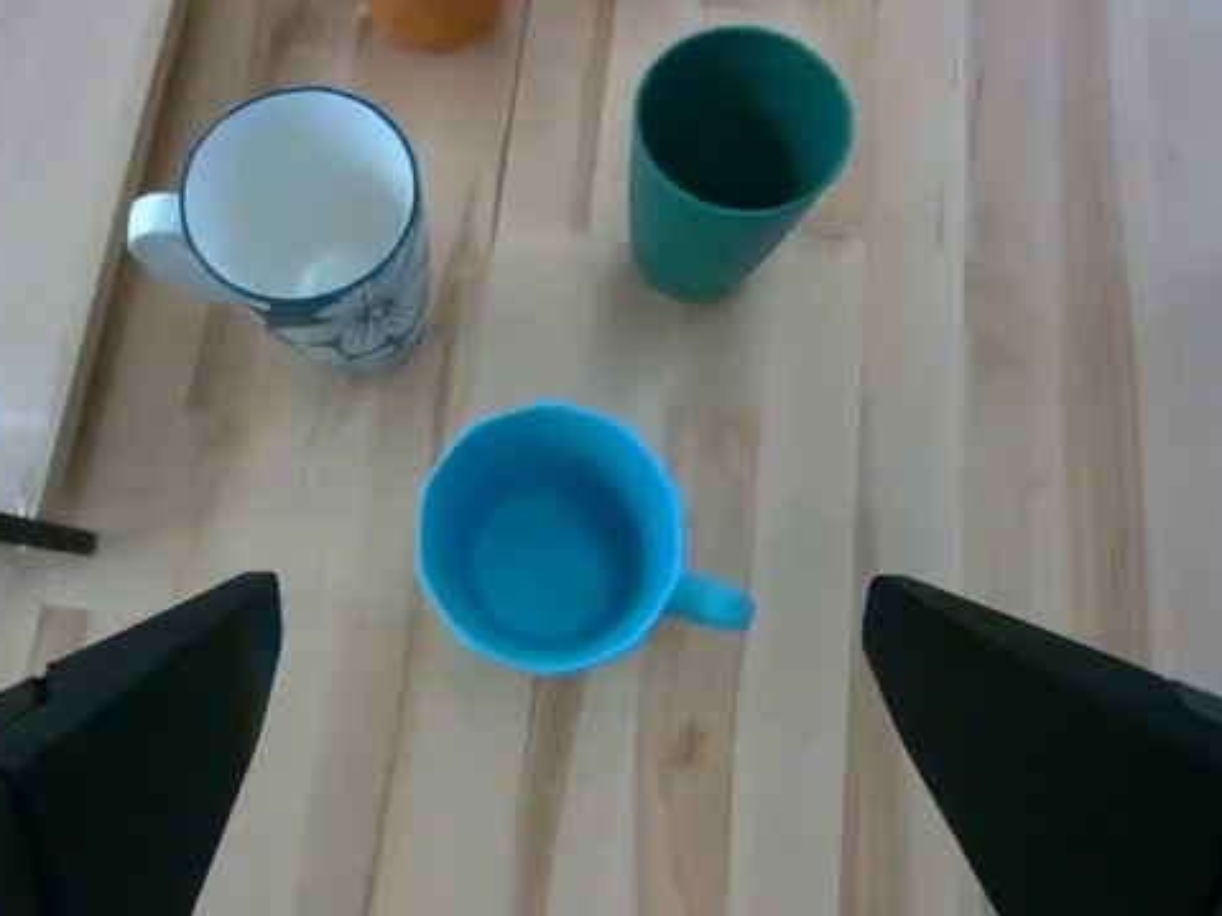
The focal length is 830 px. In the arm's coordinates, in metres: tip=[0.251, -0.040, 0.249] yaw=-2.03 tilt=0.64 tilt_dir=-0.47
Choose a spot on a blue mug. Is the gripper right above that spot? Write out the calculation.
Blue mug: at (547, 539)
Spot straight below the gripper: (534, 670)
Offset right in the picture ≈ 0.010 m
Offset up in the picture ≈ 0.059 m
Picture right, in the arm's axes = (cos(yaw), sin(yaw)) = (cos(-2.03), sin(-2.03)) = (-0.443, -0.896)
Picture up, in the arm's axes = (-sin(yaw), cos(yaw)) = (0.896, -0.443)
Move = offset right * picture right + offset up * picture up = 0.010 * (-0.443, -0.896) + 0.059 * (0.896, -0.443) = (0.048, -0.035) m
Target = tip + move = (0.251, -0.040) + (0.048, -0.035) = (0.299, -0.075) m
Distance to move = sqrt(0.048^2 + (-0.035)^2) = 0.059 m
Lined up (within 0.02 m)? 0.059 >= 0.02, so no
